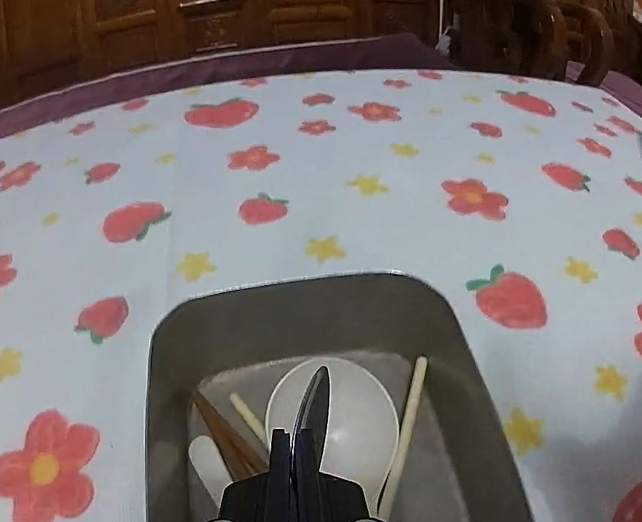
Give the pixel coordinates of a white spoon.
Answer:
[352, 419]

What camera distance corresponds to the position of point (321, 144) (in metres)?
0.397

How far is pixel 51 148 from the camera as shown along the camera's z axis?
1.419ft

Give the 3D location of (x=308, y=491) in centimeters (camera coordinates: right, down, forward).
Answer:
(-0.2, 5.0, 8.8)

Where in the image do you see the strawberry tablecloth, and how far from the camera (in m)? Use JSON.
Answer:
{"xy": [74, 243], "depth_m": 0.300}

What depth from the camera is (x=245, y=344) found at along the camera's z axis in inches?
8.02

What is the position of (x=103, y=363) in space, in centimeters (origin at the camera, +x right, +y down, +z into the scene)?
(-11.9, 5.4, 21.9)

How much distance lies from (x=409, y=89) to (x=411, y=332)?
15.76 inches

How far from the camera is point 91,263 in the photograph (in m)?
0.282

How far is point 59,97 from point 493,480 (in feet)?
3.782

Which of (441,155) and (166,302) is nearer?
(166,302)

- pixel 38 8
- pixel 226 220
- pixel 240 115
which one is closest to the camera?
pixel 226 220

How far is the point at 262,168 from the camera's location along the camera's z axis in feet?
1.204

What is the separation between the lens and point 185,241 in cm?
29.6

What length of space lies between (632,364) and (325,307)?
19.5cm

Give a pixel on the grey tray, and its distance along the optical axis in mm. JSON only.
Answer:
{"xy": [446, 338], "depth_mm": 181}

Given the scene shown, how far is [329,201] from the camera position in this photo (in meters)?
0.329

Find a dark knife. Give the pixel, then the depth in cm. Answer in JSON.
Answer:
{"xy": [314, 411], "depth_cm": 14.2}

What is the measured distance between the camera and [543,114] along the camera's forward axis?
0.495 m

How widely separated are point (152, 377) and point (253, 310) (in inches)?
2.19

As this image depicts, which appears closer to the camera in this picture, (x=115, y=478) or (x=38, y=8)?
(x=115, y=478)
